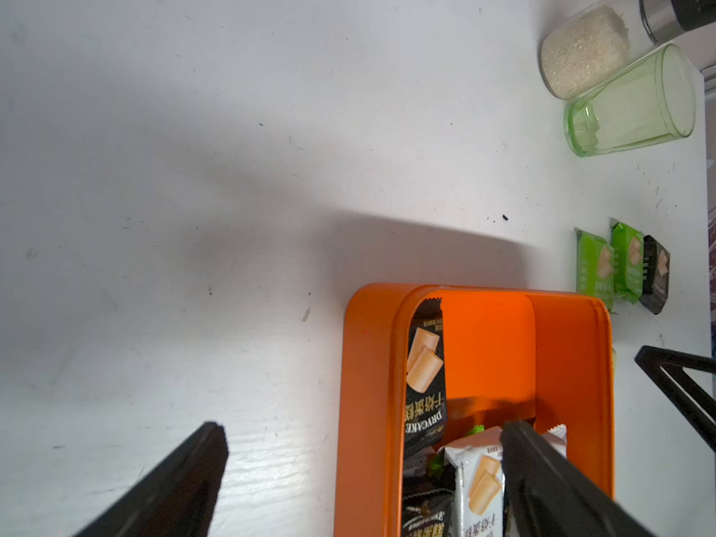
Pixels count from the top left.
- the white packet at (473, 453) left or right of hand: Right
- the black packet at (655, 284) approach-axis distance ahead of gripper: 24.5 cm
- approach-axis distance from the fingertips to the white packet at (473, 453): 5.1 cm
- end effector tip to the green packet at (628, 239) distance: 38.4 cm
